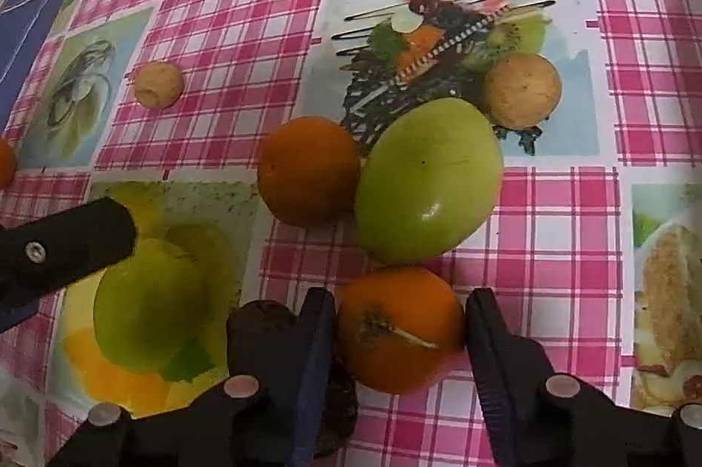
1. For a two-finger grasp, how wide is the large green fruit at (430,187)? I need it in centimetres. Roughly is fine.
5 centimetres
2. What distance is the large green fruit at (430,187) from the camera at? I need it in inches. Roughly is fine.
5 inches
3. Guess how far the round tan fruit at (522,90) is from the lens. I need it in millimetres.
135 millimetres
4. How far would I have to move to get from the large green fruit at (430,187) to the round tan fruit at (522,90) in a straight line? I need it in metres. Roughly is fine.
0.05 metres
